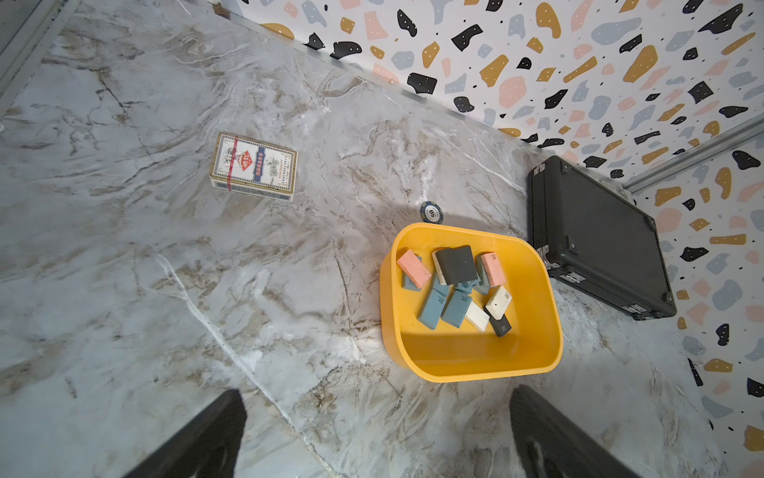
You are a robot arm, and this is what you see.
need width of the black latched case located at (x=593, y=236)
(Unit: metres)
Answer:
0.311 m
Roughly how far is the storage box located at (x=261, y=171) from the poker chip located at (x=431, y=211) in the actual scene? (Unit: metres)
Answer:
0.242 m
